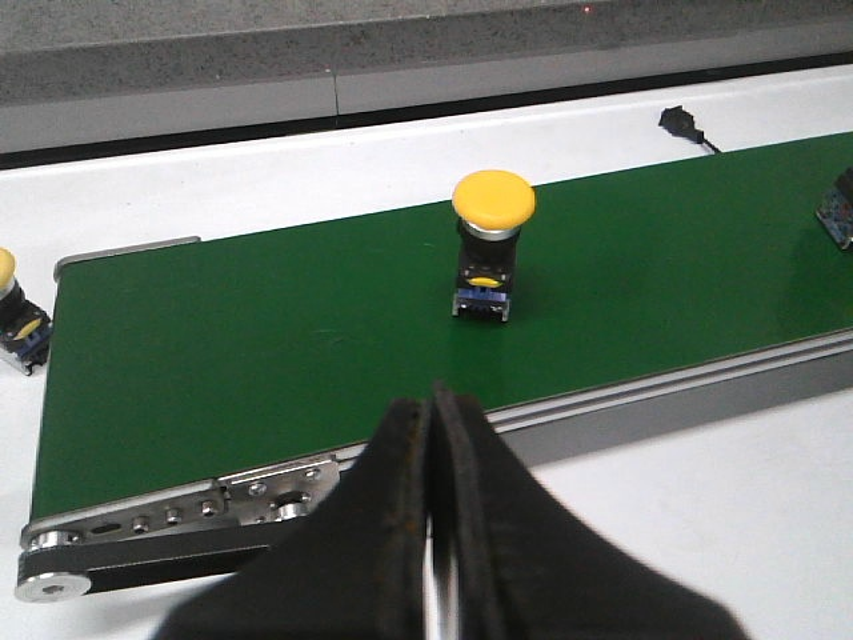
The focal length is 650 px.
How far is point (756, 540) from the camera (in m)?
0.34
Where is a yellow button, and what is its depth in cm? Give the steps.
Location: (496, 200)
Endpoints: (452, 200), (535, 200)
Size in pixels = 535 - 452 = 83 px
True size ≈ 3.6 cm
Depth = focal length * true size / size in pixels = 650 * 3.6 / 83 = 28.2 cm
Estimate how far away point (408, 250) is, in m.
0.38
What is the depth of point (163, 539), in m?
0.28
